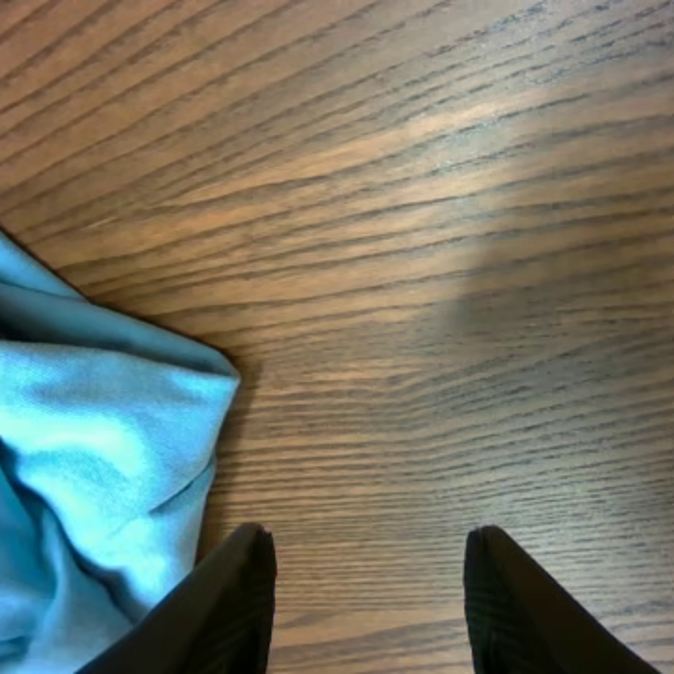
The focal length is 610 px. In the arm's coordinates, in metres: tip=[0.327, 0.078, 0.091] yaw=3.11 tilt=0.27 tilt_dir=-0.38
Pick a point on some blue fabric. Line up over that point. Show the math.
Blue fabric: pixel (0, 414)
Spot straight below the gripper: (452, 345)
Gap right in the picture ≈ -0.137 m
Gap up in the picture ≈ -0.023 m
Picture right, in the arm's axes = (cos(yaw), sin(yaw)) = (cos(3.11), sin(3.11)) = (-1.000, 0.032)
Picture up, in the arm's axes = (-sin(yaw), cos(yaw)) = (-0.032, -1.000)
Move = gap right * picture right + gap up * picture up = -0.137 * (-1.000, 0.032) + (-0.023) * (-0.032, -1.000) = (0.138, 0.019) m
Goal = tip + move = (0.327, 0.078) + (0.138, 0.019) = (0.465, 0.097) m
Distance to move = sqrt(0.138^2 + 0.019^2) = 0.139 m
Lined up already (within 0.02 m)? 0.139 >= 0.02, so no
